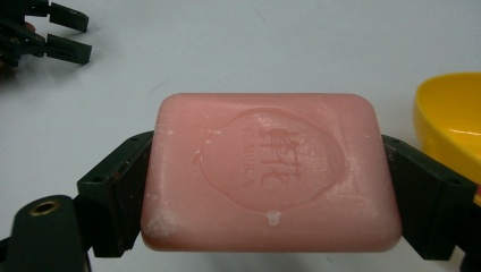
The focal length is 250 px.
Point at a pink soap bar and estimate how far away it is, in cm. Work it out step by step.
Pixel: (269, 177)
Edges: (149, 172), (388, 172)
Size in the image = 388 − 149 = 239 px
True size ≈ 7.6 cm
Distance from the camera = focal length × true size / size in the image = 250 × 7.6 / 239 = 7.9 cm
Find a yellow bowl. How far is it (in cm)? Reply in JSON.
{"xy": [448, 95], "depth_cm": 14.4}
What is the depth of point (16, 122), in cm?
24.2
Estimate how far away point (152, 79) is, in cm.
25.5
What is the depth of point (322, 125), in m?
0.08
